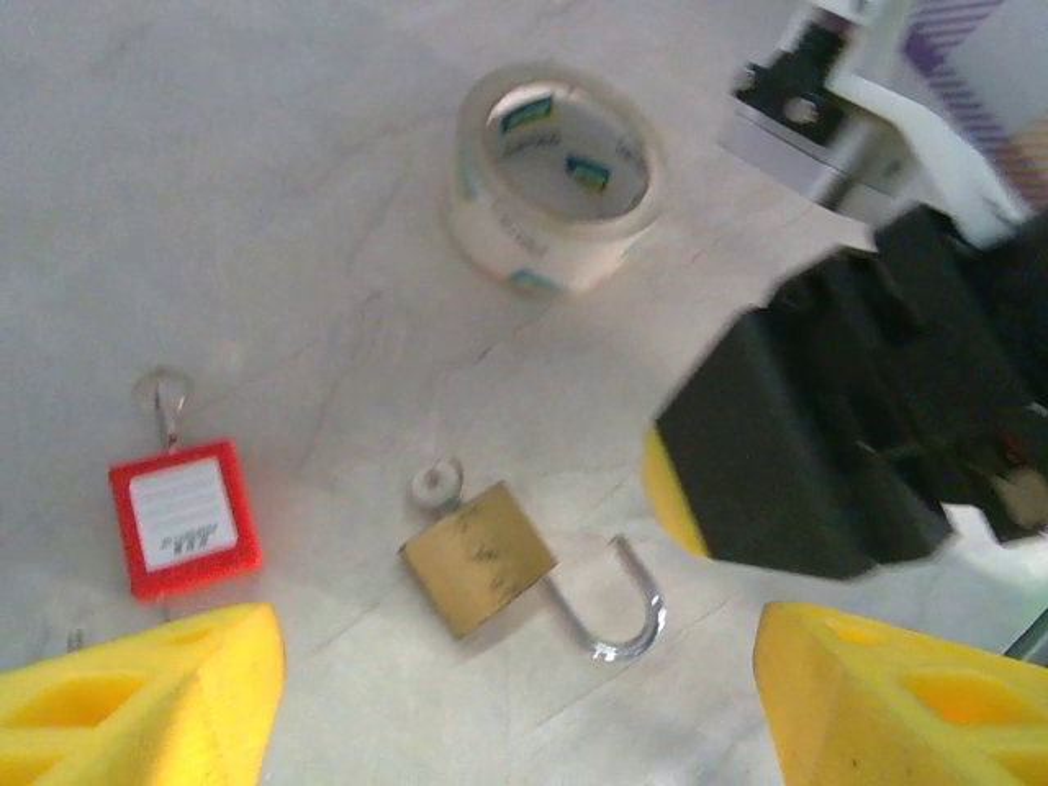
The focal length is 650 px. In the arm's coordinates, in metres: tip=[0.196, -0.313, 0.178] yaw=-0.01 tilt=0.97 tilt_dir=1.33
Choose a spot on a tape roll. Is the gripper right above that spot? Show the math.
Tape roll: at (557, 171)
Where the gripper would land: (379, 689)
Gap right in the image ≈ 0.069 m
Gap up in the image ≈ 0.252 m
Image right, in the arm's axes = (cos(yaw), sin(yaw)) = (cos(-0.01), sin(-0.01)) = (1.000, -0.010)
Image up, in the arm's axes = (-sin(yaw), cos(yaw)) = (0.010, 1.000)
Move = gap right × image right + gap up × image up = 0.069 × (1.000, -0.010) + 0.252 × (0.010, 1.000) = (0.072, 0.251) m
Target = tip + move = (0.196, -0.313) + (0.072, 0.251) = (0.268, -0.062) m
Length of the move = √(0.072² + 0.251²) = 0.261 m
Lined up (within 0.02 m)? 0.261 ≥ 0.02, so no
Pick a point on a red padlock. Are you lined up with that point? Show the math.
Red padlock: at (182, 516)
Where the gripper would land: (379, 689)
Gap right in the image ≈ -0.071 m
Gap up in the image ≈ 0.049 m
Image right, in the arm's axes = (cos(yaw), sin(yaw)) = (cos(-0.01), sin(-0.01)) = (1.000, -0.010)
Image up, in the arm's axes = (-sin(yaw), cos(yaw)) = (0.010, 1.000)
Move = gap right × image right + gap up × image up = -0.071 × (1.000, -0.010) + 0.049 × (0.010, 1.000) = (-0.071, 0.050) m
Target = tip + move = (0.196, -0.313) + (-0.071, 0.050) = (0.125, -0.263) m
Length of the move = √((-0.071)² + 0.050²) = 0.087 m
Lined up (within 0.02 m)? 0.087 ≥ 0.02, so no
